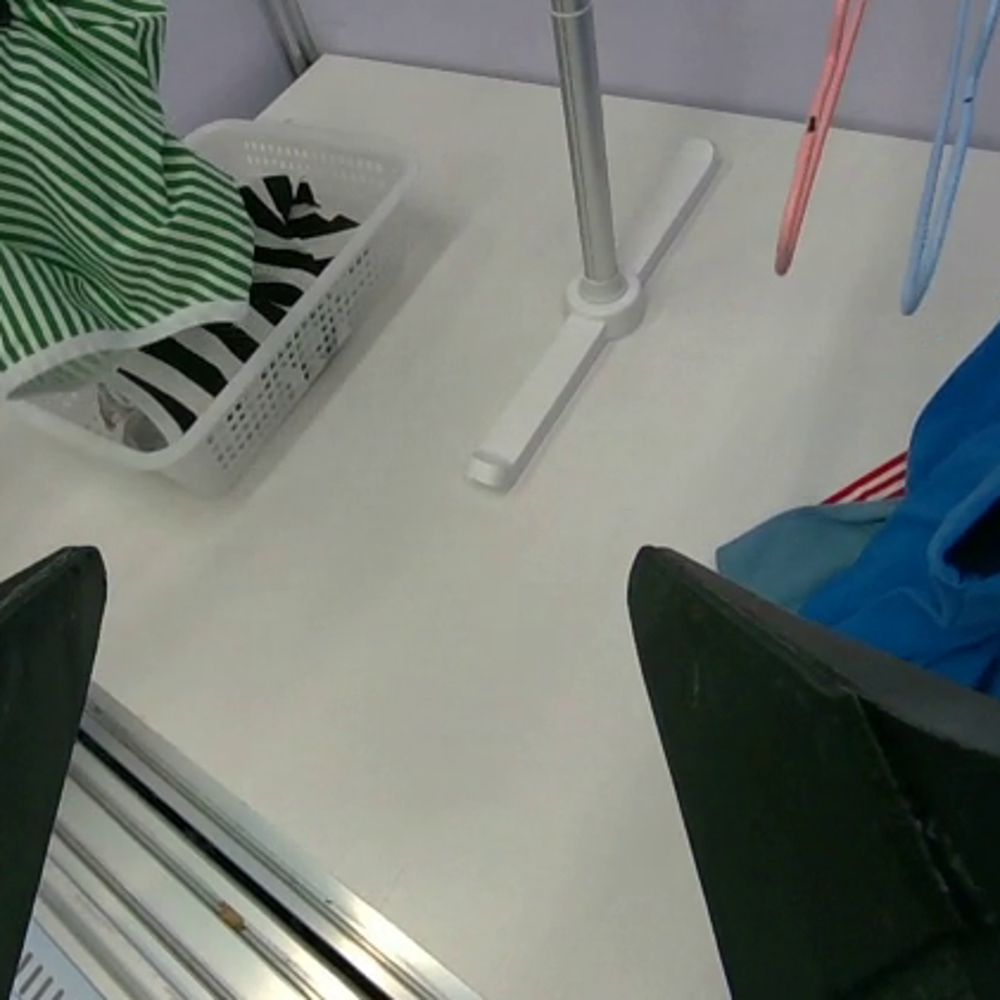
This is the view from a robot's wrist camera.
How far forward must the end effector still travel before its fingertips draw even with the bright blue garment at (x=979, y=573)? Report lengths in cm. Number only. 10.5
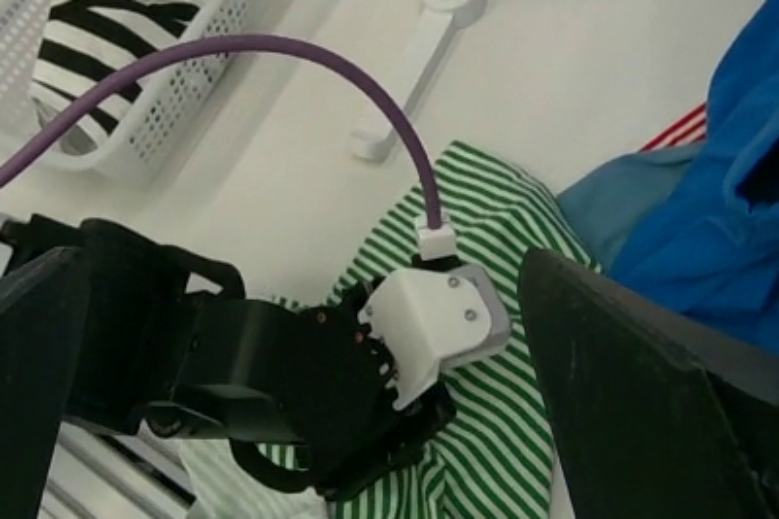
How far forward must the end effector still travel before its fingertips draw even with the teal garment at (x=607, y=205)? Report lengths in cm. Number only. 24.2
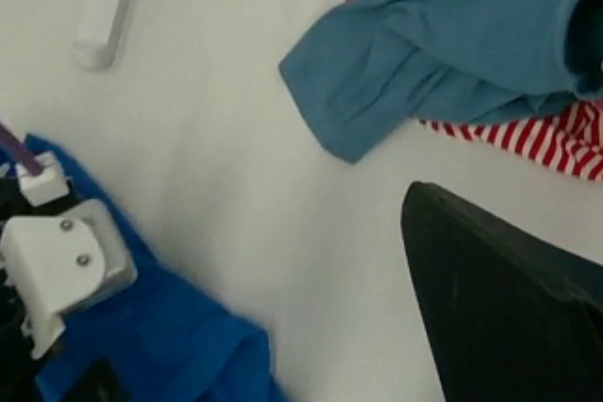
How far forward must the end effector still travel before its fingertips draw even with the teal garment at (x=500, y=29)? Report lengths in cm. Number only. 27.1
